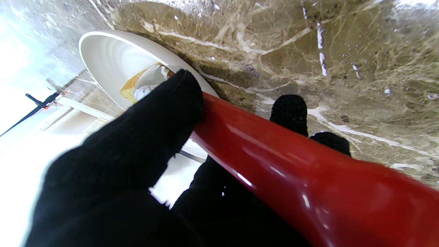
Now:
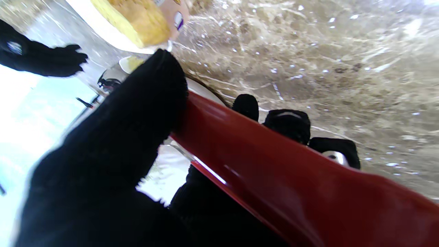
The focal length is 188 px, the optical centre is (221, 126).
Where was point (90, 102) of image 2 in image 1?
[45, 101]
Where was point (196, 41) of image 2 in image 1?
out of view
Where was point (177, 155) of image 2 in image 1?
hidden
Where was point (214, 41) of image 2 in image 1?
out of view
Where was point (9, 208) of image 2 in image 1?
out of view
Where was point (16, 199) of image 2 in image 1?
out of view
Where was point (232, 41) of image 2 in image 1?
out of view
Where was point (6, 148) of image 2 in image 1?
out of view
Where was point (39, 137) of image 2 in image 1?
out of view
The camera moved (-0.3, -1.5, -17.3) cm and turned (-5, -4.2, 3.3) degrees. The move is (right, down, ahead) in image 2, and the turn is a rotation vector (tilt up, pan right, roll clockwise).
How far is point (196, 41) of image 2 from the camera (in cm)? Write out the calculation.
In image 1: out of view, so can't triangulate
Estimated depth ≈ 27.9 cm
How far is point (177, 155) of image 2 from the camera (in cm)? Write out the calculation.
In image 1: hidden, so can't triangulate
Estimated depth ≈ 78.5 cm
